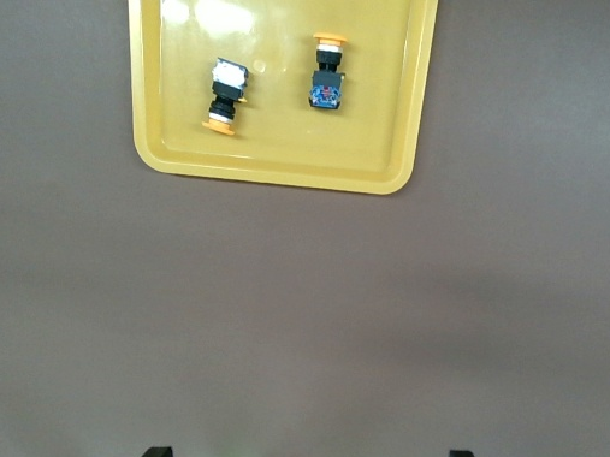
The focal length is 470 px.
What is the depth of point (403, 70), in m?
0.560
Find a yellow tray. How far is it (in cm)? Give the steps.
Position in the image: (272, 150)
Edge pixels: (132, 97), (424, 97)
Size in the image = 424 - 132 = 292 px
Actual size ≈ 33.9 cm
Depth = focal length × actual size / size in the image = 470 × 33.9 / 292 = 54.6 cm
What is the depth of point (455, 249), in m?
0.640
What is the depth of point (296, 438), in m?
0.732
